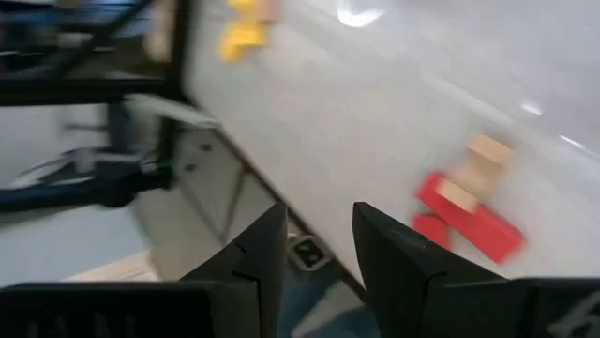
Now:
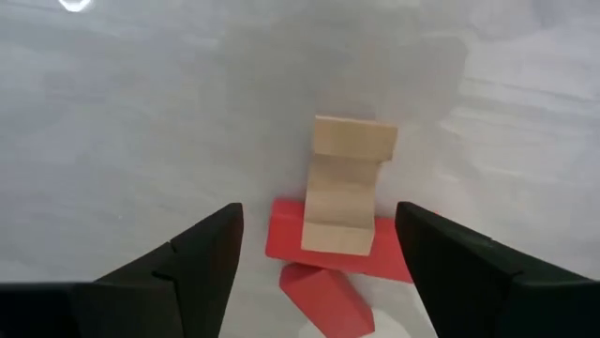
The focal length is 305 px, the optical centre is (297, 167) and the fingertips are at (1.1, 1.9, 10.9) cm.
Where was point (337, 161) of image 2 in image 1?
[479, 156]
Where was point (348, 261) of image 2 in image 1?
[456, 213]
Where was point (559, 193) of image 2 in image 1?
out of view
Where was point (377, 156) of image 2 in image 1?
[500, 161]
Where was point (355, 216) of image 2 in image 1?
[473, 188]
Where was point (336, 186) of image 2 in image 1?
[471, 170]
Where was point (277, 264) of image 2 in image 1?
[415, 205]
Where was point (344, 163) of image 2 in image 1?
[481, 163]
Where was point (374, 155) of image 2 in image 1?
[499, 160]
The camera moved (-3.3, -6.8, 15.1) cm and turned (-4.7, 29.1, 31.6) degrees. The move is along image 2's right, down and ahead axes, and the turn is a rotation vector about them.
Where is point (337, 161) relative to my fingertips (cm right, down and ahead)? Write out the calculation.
In image 1: (479, 156)
Lens distortion: small
With the camera's turn undone = (479, 156) rotated by (4.7, -29.1, -31.6) degrees = (280, 91)
Disparity in y = 91 - 161 = -70 px
Pixels from centre = 91 - 167 = -76 px
Depth = (focal length * move down - pixels from centre * move ahead) / disparity = (305 * (-6.8) - (-76) * 15.1) / (-70) = (-2074 - (-1147.6)) / (-70) = -926.4 / (-70) = 13.2 cm
Right of the camera = (x - centre x) * depth / focal length = (337 - 297) * 13.2 / 305 = 1.7 cm
Down from the camera = (y - centre y) * depth / focal length = (161 - 167) * 13.2 / 305 = -0.3 cm
Offset = (right, down, depth) - fingertips = (1.7, -0.3, 13.2) - (1.1, 1.9, 10.9) = (0.6, -2.2, 2.3) cm
Between the fingers? no
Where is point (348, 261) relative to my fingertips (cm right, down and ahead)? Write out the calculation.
In image 1: (456, 213)
Lens distortion: small
With the camera's turn undone = (456, 213) rotated by (4.7, -29.1, -31.6) degrees = (289, 144)
Disparity in y = 144 - 261 = -117 px
Pixels from centre = 144 - 167 = -23 px
Depth = (focal length * move down - pixels from centre * move ahead) / disparity = (305 * (-6.8) - (-23) * 15.1) / (-117) = (-2074 - (-347.3)) / (-117) = -1726.7 / (-117) = 14.8 cm
Right of the camera = (x - centre x) * depth / focal length = (348 - 297) * 14.8 / 305 = 2.5 cm
Down from the camera = (y - centre y) * depth / focal length = (261 - 167) * 14.8 / 305 = 4.6 cm
Offset = (right, down, depth) - fingertips = (2.5, 4.6, 14.8) - (1.1, 1.9, 10.9) = (1.4, 2.7, 3.9) cm
Between the fingers? no
